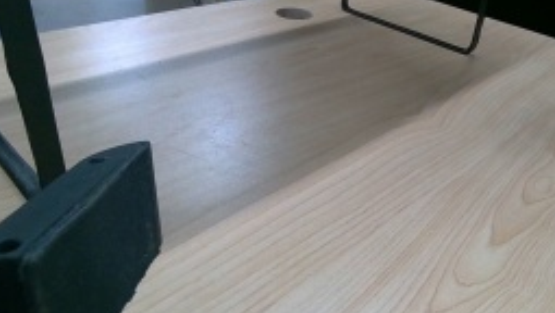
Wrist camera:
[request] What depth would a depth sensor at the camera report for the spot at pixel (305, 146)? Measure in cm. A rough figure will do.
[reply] The spot at pixel (305, 146) sits about 38cm away.
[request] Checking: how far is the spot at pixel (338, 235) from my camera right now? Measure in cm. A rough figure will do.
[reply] Somewhere near 30cm.
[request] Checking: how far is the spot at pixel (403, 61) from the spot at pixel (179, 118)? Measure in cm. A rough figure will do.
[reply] The distance is about 28cm.
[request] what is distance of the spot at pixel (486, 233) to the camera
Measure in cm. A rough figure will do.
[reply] About 31cm from the camera.
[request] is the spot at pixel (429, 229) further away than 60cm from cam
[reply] No.
